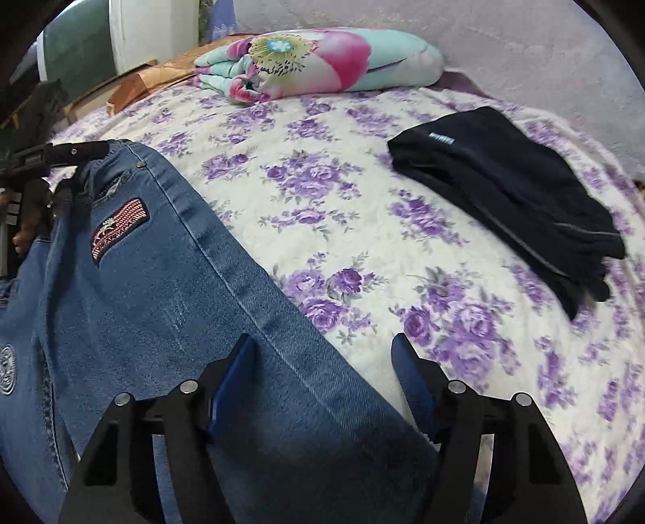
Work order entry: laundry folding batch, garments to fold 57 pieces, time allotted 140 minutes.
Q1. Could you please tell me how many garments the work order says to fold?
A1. The work order says to fold 57 pieces.

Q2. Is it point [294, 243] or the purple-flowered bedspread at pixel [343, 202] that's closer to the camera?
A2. Point [294, 243] is the nearer one.

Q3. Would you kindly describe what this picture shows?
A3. Grippers are handling a blue denim item over a white bedspread with purple flowers, with a folded black garment and a colourful folded floral cloth lying nearby.

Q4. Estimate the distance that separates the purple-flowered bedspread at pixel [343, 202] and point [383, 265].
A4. It comes to 62 millimeters.

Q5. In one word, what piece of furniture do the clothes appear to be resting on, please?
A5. Bed

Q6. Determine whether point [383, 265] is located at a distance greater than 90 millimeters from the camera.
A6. yes

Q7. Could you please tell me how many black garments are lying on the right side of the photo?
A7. There is one black garment on the right side.

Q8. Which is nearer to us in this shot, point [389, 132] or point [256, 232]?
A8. Point [256, 232] sits closer.

